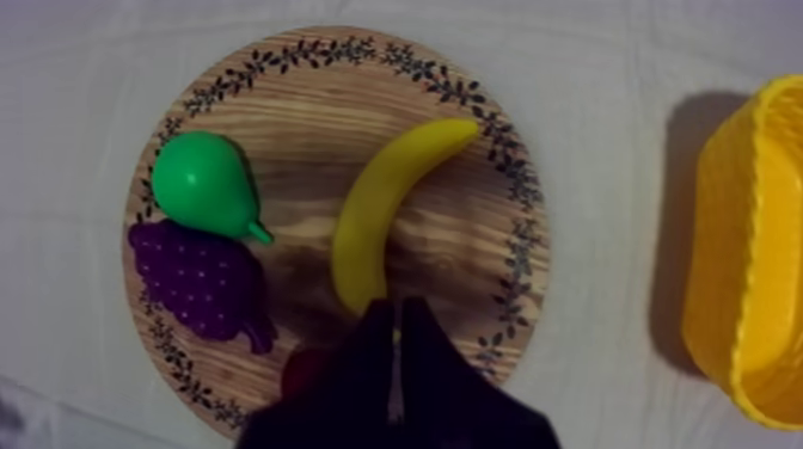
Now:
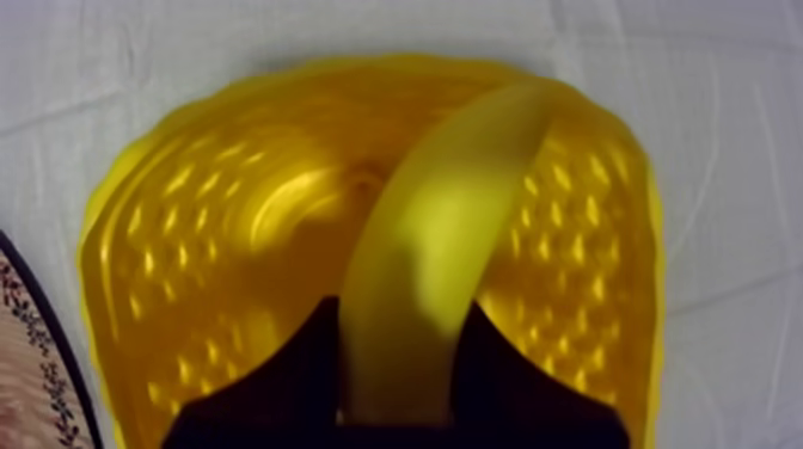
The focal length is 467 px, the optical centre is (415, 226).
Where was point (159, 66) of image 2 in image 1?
[647, 39]
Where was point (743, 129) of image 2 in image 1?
out of view
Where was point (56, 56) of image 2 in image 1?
out of view
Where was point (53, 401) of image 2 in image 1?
[511, 257]
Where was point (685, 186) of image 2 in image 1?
out of view
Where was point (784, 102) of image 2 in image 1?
out of view
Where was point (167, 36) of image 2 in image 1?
[651, 23]
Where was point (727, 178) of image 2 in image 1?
out of view
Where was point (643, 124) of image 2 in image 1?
out of view
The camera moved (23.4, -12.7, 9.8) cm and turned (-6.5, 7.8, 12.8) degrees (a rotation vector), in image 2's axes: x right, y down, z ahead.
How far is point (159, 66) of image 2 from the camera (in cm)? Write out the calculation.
In image 1: (647, 39)
Lens distortion: too large to triangulate
Estimated depth ≈ 20.9 cm
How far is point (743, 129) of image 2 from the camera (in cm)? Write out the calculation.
In image 1: out of view, so can't triangulate
Estimated depth ≈ 25.8 cm
